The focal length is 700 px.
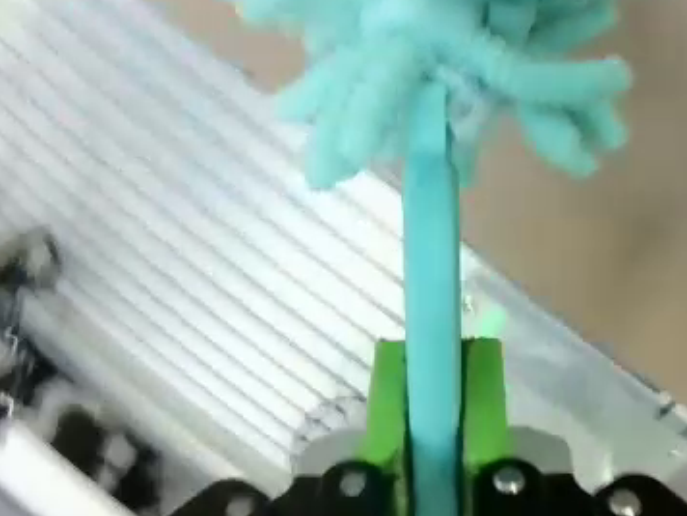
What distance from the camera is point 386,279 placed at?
1.744ft

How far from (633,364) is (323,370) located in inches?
12.01

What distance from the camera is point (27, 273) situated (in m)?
0.649

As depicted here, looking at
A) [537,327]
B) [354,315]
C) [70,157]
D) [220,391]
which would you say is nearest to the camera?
[537,327]

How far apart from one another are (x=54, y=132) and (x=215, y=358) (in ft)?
0.839

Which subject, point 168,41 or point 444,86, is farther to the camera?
point 168,41

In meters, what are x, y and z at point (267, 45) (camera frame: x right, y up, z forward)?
(-0.039, 0.105, 0.336)

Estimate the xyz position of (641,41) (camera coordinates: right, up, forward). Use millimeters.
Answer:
(127, 92, 270)

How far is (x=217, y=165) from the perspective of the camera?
0.549 metres

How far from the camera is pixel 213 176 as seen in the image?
555 mm

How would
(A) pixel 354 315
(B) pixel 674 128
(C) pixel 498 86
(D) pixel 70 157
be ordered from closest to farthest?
(C) pixel 498 86, (B) pixel 674 128, (A) pixel 354 315, (D) pixel 70 157

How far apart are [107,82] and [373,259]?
271 millimetres

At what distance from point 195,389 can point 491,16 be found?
2.035 feet

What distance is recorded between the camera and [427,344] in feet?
0.385

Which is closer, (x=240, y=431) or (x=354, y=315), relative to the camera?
(x=354, y=315)

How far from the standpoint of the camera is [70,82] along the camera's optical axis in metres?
0.574

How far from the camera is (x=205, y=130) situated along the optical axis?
0.541 metres

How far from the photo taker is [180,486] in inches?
29.11

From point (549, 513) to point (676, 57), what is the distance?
0.243 meters

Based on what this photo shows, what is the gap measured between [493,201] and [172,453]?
1.745ft

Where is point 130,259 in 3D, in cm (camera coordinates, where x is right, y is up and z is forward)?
(-19.9, -0.4, 63.2)

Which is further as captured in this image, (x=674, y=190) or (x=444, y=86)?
(x=674, y=190)

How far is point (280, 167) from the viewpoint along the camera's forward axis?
52.6 centimetres
